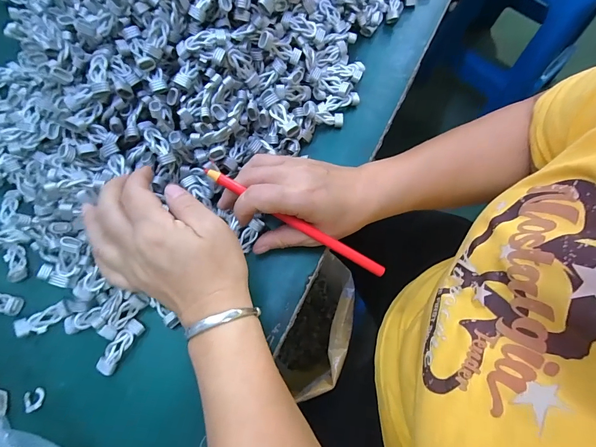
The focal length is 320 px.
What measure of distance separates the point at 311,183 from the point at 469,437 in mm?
182

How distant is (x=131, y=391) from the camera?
0.270 meters

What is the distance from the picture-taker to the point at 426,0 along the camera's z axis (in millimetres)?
397

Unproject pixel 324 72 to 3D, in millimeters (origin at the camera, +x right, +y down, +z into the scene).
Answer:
(29, -164, 348)

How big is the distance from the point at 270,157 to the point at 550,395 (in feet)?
0.763

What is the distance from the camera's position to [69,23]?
11.74 inches

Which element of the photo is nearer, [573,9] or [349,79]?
[349,79]

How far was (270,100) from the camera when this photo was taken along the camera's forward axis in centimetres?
31.4

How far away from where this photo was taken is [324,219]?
26.0cm

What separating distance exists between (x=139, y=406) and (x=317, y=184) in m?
0.236

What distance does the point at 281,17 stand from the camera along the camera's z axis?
335 millimetres

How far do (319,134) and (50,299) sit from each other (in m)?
0.298

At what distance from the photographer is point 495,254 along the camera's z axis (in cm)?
21.4

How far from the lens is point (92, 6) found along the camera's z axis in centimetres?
31.1

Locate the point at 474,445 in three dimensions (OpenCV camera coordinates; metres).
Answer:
(0.085, 0.107, 0.155)

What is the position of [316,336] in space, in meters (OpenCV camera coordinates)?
(0.043, 0.260, 0.739)

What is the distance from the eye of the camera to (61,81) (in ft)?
0.919

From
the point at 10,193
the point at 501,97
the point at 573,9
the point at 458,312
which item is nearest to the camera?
the point at 458,312

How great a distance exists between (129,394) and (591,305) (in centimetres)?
31.9

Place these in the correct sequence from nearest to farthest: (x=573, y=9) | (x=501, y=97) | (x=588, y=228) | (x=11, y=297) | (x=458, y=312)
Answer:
1. (x=588, y=228)
2. (x=458, y=312)
3. (x=11, y=297)
4. (x=573, y=9)
5. (x=501, y=97)

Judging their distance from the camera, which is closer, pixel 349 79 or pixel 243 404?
pixel 243 404

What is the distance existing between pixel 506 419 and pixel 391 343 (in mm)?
209

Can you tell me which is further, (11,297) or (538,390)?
(11,297)
